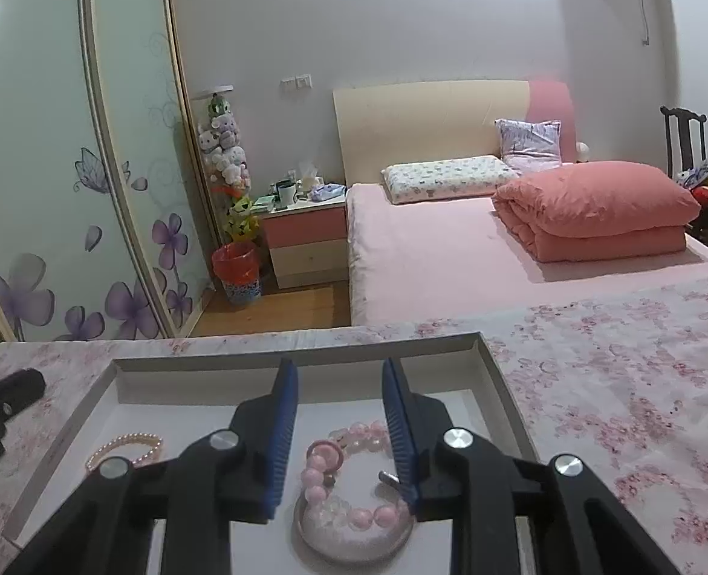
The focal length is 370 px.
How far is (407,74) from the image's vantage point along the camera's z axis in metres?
1.869

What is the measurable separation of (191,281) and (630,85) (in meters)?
3.196

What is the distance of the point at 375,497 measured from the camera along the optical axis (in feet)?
0.644

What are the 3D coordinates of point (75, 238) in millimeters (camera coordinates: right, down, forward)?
(-985, -170, 1042)

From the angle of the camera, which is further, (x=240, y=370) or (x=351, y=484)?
(x=240, y=370)

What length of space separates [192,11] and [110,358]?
2.269 meters

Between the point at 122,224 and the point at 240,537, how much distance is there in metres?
1.532

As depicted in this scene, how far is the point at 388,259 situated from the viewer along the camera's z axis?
1233 mm

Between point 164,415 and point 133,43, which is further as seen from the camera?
point 133,43

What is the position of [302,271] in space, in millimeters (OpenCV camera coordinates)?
(-283, -87, 2040)

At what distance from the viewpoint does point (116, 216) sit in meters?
1.291

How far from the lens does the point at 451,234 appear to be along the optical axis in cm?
133.5

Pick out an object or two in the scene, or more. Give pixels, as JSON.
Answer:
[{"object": "pink bead bracelet", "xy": [342, 514]}, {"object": "silver bangle", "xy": [342, 550]}]

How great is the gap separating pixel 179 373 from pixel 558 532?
12.13 inches

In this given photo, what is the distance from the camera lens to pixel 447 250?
1222 millimetres

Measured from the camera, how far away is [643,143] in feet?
6.458

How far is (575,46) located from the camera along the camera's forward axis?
5.654ft

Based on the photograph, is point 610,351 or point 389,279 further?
point 389,279
